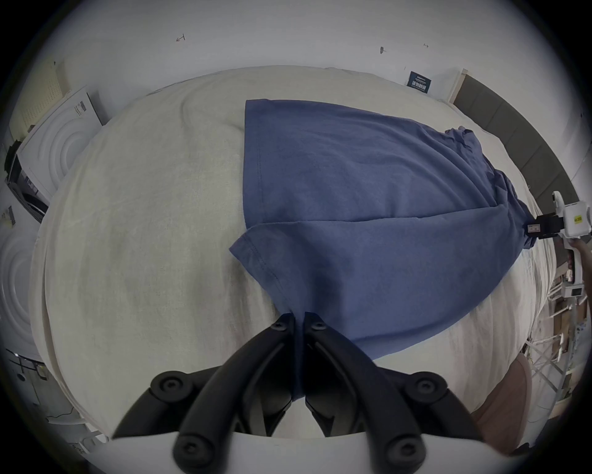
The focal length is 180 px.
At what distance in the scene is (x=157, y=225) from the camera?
0.16m

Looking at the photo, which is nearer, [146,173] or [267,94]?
[146,173]

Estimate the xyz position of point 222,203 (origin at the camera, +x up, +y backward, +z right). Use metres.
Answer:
(0.037, -0.177, -0.080)

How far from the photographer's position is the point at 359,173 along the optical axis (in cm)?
19.2

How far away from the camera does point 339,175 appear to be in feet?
0.61

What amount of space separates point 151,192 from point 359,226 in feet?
0.88

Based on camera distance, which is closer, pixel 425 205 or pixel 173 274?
pixel 173 274

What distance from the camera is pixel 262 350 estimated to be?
6.8 cm

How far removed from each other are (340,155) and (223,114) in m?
0.24

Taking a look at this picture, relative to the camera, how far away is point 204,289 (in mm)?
144

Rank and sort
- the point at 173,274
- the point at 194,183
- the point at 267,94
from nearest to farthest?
the point at 173,274 < the point at 194,183 < the point at 267,94

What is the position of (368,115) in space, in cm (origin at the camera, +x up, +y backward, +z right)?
(20.9, -23.5, 12.3)

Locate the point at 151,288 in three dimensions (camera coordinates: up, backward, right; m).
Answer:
(-0.053, -0.137, -0.151)

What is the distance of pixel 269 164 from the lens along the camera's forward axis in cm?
19.2

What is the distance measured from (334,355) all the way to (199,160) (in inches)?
10.36

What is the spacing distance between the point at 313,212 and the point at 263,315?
0.345 ft

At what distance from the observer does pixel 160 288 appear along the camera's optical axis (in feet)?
0.45

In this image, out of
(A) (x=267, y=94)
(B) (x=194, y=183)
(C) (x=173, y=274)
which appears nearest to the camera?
(C) (x=173, y=274)

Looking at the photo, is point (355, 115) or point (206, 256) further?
point (355, 115)

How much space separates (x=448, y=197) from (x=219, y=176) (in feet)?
1.08

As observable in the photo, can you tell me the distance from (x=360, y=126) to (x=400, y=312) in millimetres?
263

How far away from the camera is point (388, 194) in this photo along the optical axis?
0.620ft

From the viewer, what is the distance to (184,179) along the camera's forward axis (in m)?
0.19
